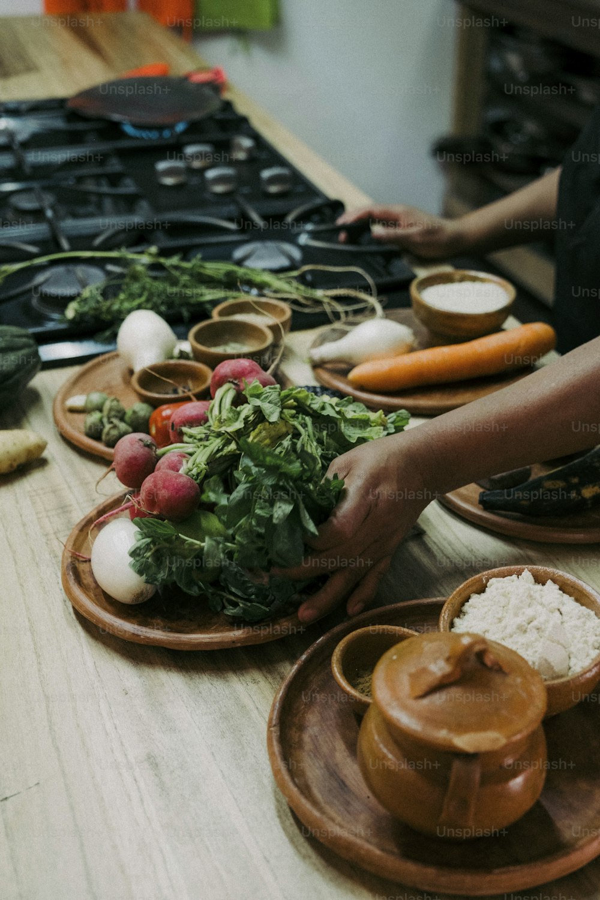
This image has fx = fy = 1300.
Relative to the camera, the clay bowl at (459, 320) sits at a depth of 138.3 centimeters.
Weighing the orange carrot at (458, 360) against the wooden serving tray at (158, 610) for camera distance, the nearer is the wooden serving tray.
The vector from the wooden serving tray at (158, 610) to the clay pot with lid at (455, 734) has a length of 32.0 centimeters.
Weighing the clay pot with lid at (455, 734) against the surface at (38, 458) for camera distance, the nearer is the clay pot with lid at (455, 734).
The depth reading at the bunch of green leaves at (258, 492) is 101.5 centimeters.
